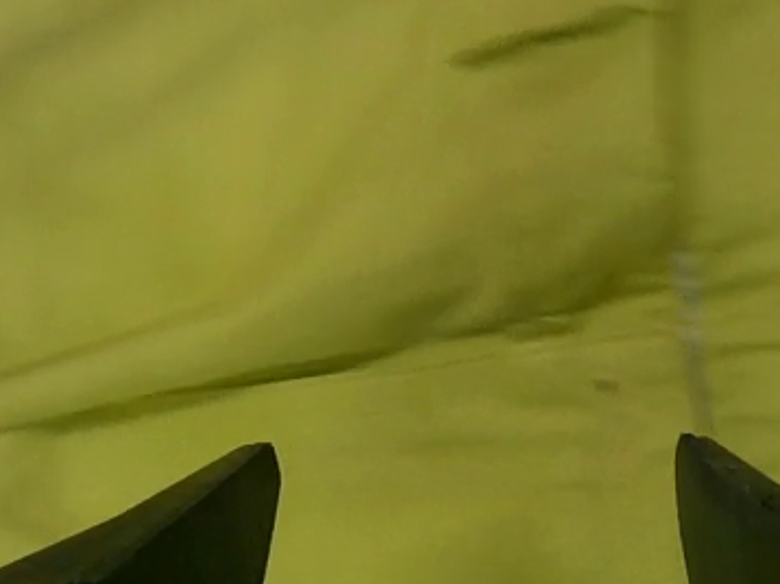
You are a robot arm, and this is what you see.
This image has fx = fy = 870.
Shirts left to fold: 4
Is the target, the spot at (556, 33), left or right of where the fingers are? right
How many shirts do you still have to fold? There are 4 shirts left to fold.
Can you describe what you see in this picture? A wrinkled yellow-green cloth fills the view, with two dark gripper fingertips poking in at the bottom corners.
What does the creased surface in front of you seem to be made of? It seems to be made of thin cloth.
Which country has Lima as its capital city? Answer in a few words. Lima is Peru's capital.
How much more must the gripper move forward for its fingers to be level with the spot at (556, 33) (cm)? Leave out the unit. 13.0
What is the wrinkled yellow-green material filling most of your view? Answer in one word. Fabric
